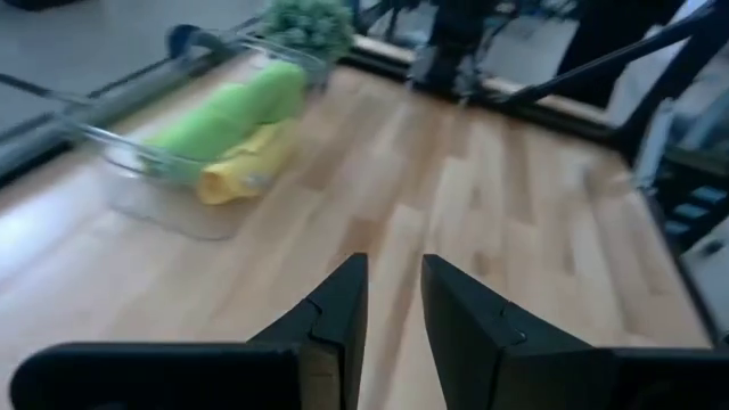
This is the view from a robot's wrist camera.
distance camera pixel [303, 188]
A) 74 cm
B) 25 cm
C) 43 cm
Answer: C
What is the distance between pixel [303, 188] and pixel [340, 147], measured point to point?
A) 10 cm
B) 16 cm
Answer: A
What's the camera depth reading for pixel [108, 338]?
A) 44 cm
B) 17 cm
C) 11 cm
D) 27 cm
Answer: D
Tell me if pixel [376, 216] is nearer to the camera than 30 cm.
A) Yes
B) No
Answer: B
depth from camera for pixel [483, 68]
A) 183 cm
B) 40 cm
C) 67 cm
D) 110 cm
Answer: C
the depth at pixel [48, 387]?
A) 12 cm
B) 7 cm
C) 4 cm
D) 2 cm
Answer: C
